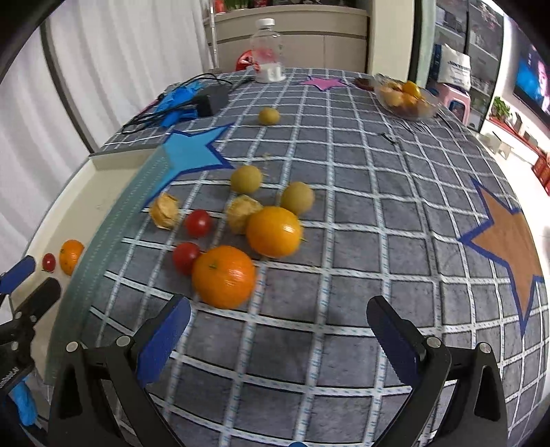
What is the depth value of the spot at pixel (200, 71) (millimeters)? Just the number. 1135
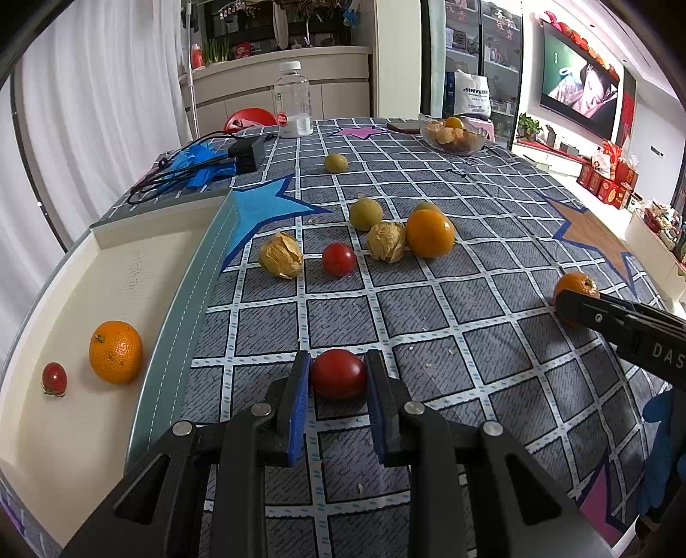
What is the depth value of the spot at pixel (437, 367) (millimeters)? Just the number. 125
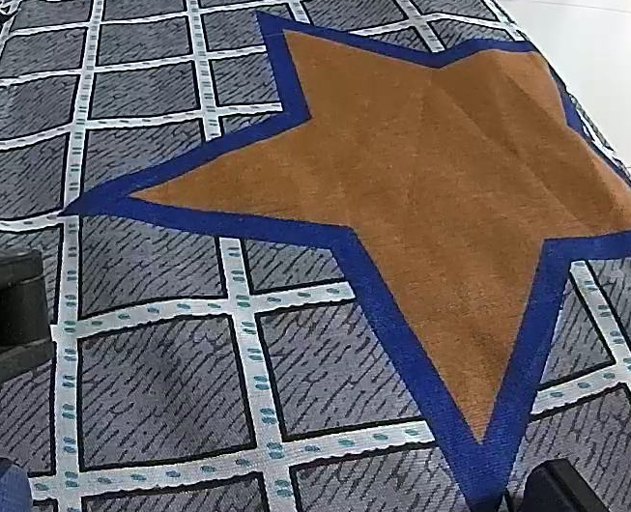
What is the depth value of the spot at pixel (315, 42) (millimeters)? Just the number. 219
